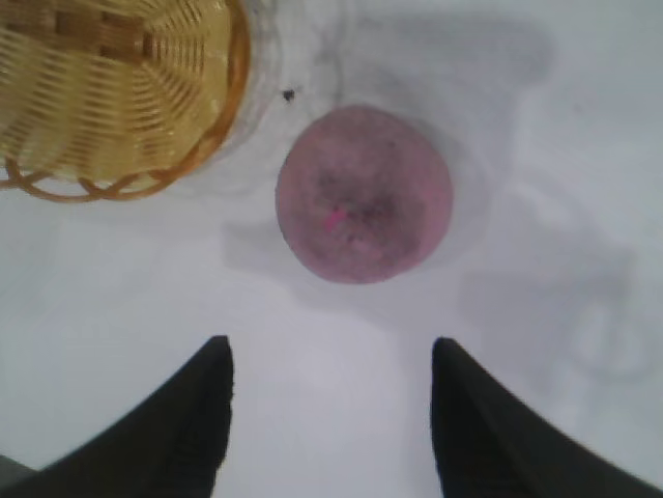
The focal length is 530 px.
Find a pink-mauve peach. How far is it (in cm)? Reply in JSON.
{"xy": [365, 194], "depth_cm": 16.8}
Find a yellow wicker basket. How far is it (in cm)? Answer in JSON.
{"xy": [122, 90], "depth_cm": 21.4}
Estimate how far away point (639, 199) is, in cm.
19.9
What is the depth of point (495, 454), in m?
0.082
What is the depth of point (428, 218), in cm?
17.7
